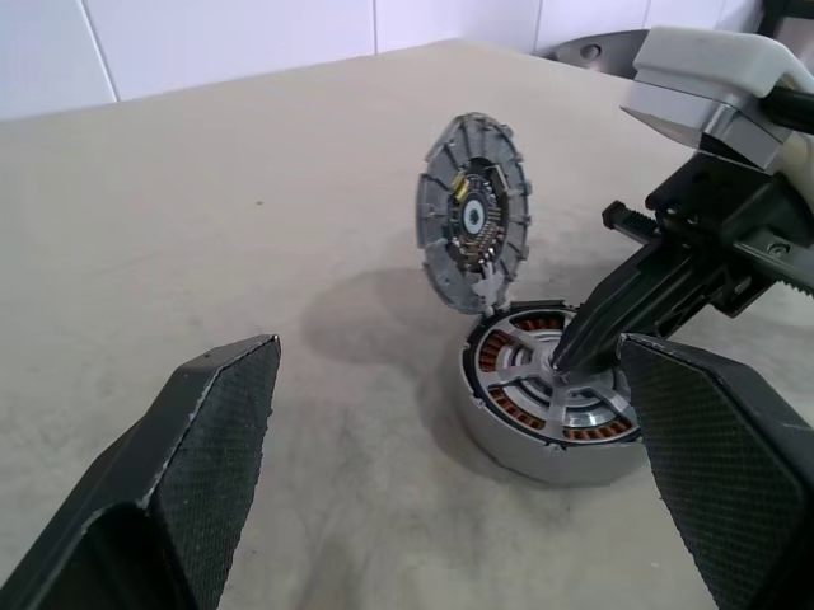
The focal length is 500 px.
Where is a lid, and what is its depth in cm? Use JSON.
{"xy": [473, 219], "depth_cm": 22.9}
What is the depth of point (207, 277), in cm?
30.5
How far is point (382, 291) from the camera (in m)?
0.29
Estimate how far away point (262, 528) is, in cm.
18.1
